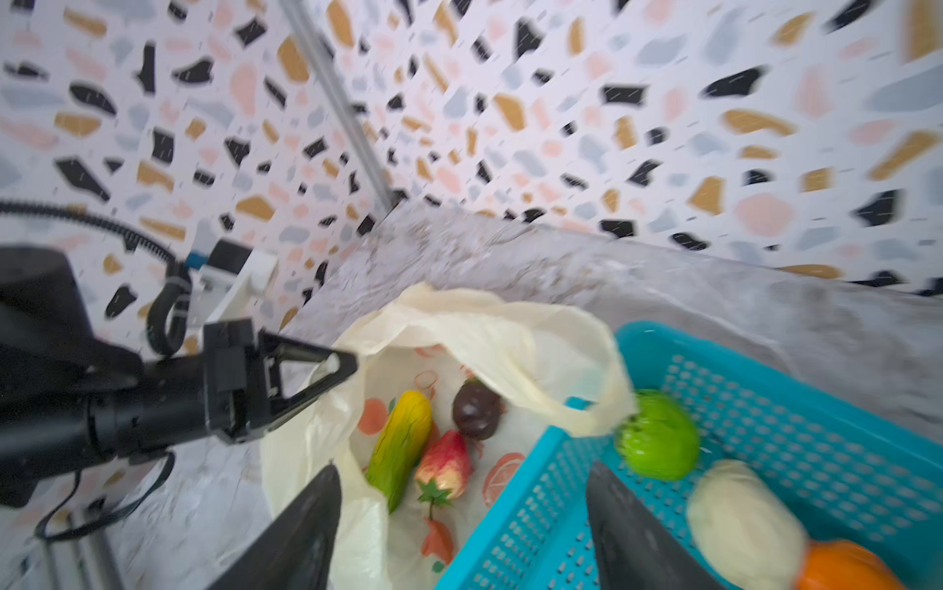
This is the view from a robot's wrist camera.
With the yellow-green mango located at 401,443 and the green fruit located at 659,433 compared, the object at the greater distance from the fingertips is the yellow-green mango.
Relative to the pointed red fruit located at 443,470, the green fruit located at 659,433 is on the right in the image.
Looking at the dark round fruit located at 477,409, you'd find the gripper off to the left in this shot.
